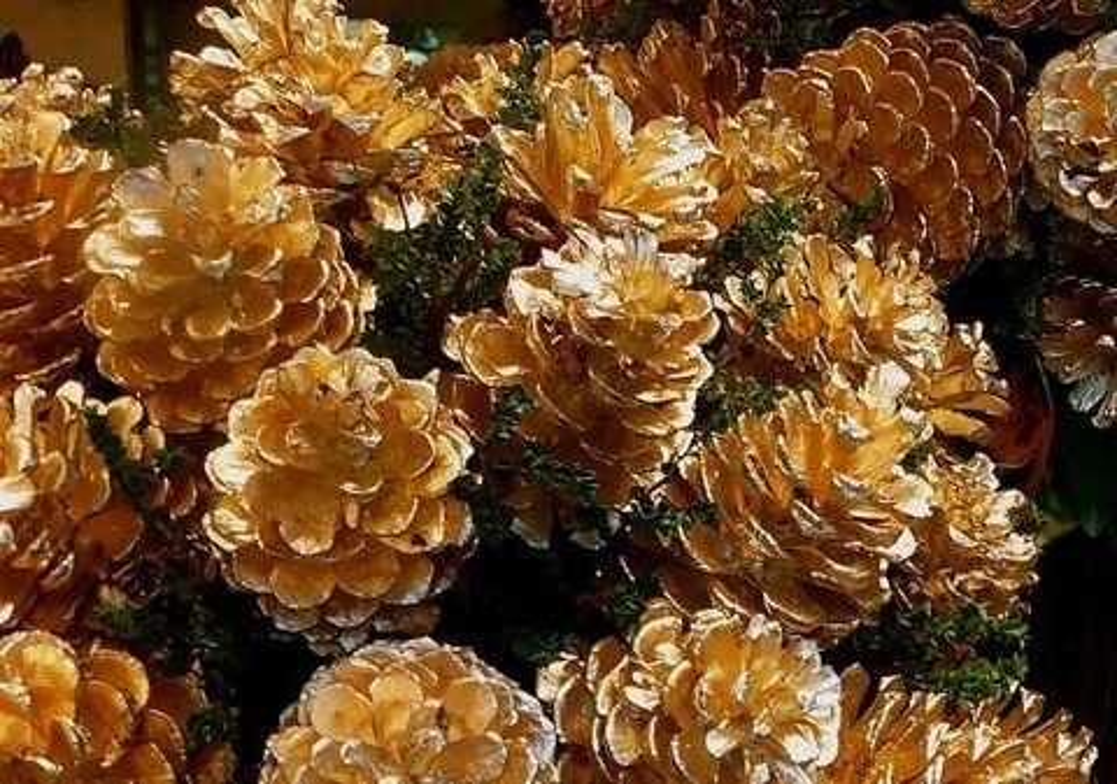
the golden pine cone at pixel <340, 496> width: 0.058 meters
